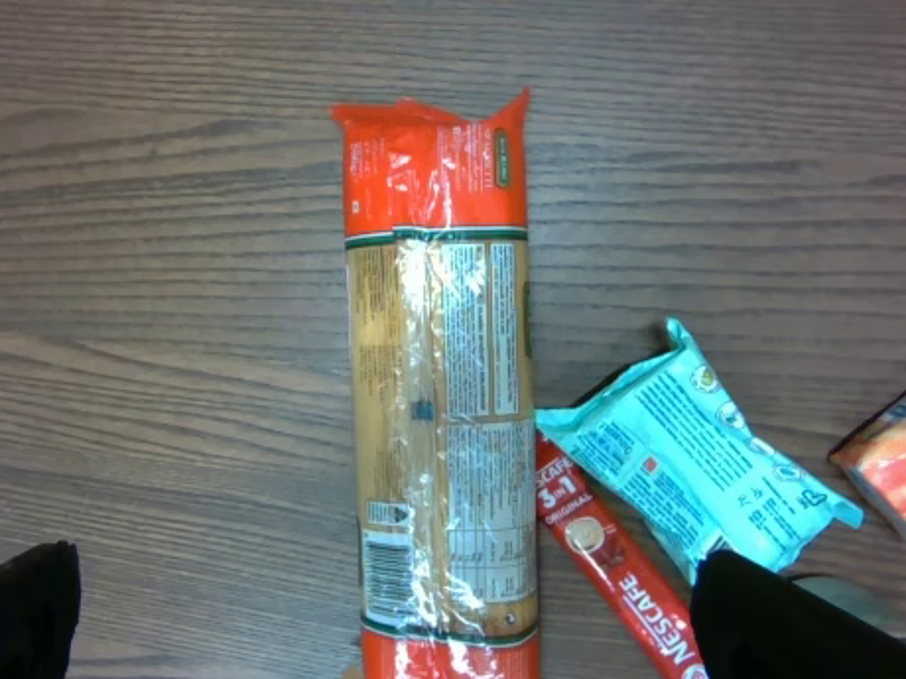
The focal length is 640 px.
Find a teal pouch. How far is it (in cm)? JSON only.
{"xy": [656, 435], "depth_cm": 27.7}
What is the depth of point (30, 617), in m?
0.083
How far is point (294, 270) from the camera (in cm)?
32.0
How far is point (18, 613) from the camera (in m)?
0.080
